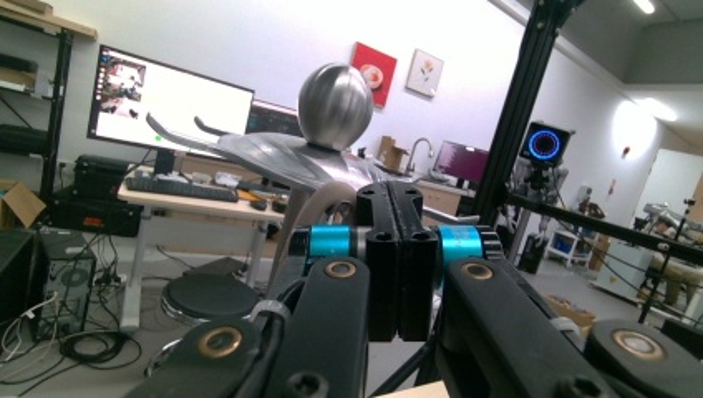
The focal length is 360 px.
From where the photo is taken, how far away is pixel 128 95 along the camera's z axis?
4.656 ft

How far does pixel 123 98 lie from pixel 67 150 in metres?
1.406

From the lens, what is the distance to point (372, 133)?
11.241ft

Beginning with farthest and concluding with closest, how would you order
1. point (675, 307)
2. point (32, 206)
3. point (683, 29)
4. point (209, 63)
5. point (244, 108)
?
point (683, 29) > point (675, 307) > point (209, 63) > point (32, 206) > point (244, 108)

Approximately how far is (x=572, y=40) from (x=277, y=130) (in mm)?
4301

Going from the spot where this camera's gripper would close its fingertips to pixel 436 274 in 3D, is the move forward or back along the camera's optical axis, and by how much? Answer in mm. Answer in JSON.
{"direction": "back", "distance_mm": 25}

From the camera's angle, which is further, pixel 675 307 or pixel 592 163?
pixel 592 163

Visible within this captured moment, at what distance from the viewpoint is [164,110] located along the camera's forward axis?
1.501 m

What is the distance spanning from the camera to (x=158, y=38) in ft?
8.030

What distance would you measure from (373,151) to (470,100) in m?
1.245

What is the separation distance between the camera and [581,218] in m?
1.124

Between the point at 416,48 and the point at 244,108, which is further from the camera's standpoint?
the point at 416,48

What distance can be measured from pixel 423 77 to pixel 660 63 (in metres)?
3.673

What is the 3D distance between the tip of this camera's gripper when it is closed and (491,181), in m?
1.372

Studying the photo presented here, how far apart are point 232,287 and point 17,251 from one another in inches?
31.04

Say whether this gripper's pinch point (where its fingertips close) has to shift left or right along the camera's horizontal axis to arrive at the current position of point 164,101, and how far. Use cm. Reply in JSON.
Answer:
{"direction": "left", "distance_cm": 79.0}

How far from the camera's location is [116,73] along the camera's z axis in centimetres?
138.3

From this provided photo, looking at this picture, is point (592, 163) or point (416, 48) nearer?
point (416, 48)

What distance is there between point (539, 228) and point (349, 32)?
2.677m

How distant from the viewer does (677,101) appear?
4.848 metres

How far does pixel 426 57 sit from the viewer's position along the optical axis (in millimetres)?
3480

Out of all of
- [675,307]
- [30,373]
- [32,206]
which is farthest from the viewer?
[675,307]

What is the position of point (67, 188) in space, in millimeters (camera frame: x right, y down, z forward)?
(-1934, -69, 2422)

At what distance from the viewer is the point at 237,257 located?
245.7cm

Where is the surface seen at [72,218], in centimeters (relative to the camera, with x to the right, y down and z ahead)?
(-180.4, 12.7, 230.0)

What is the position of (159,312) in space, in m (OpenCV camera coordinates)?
(-0.922, 0.549, 1.718)

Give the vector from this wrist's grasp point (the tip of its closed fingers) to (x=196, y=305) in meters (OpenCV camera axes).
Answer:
(-0.492, 0.326, 0.999)
